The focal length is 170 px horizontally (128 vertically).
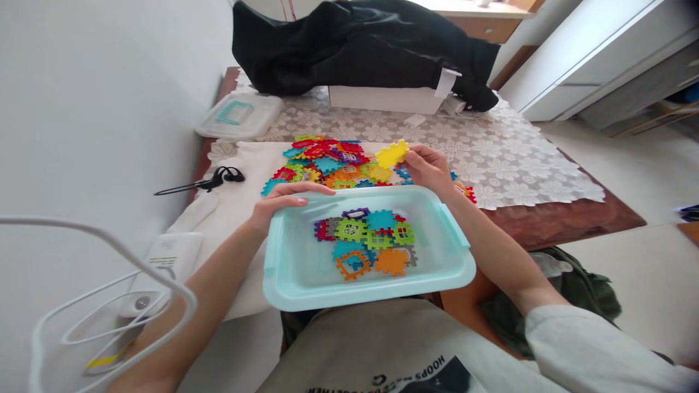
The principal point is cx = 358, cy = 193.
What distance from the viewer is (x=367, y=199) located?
295mm

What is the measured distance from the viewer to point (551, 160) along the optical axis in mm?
509

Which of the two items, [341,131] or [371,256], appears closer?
[371,256]

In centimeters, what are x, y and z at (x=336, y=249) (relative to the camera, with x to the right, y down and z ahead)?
(-3.9, 13.1, 30.7)

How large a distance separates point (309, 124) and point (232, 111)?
22.5cm

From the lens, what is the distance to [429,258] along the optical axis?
28.3 centimetres

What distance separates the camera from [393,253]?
304 millimetres

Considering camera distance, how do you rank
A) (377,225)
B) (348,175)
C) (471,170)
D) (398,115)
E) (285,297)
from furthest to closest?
(398,115), (471,170), (348,175), (377,225), (285,297)

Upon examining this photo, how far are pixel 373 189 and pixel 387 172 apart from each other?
0.17 metres

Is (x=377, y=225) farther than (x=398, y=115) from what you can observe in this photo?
No

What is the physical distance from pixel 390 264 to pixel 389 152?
0.24m

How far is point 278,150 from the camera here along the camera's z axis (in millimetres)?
417

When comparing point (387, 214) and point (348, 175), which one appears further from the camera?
point (348, 175)

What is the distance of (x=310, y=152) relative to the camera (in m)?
0.39

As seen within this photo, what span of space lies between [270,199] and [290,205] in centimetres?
2.5

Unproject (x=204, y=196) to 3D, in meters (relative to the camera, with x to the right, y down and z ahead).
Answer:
(-0.318, 0.010, 0.356)

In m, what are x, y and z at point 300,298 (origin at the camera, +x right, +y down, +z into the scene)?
(-0.058, 0.142, 0.175)

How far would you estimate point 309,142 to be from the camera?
0.41 m

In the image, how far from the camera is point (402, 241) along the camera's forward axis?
0.31 meters

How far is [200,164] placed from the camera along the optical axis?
1.429ft

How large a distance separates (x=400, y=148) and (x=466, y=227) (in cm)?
21.5

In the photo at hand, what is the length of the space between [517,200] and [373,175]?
0.36 metres

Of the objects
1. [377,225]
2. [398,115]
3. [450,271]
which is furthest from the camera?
[398,115]
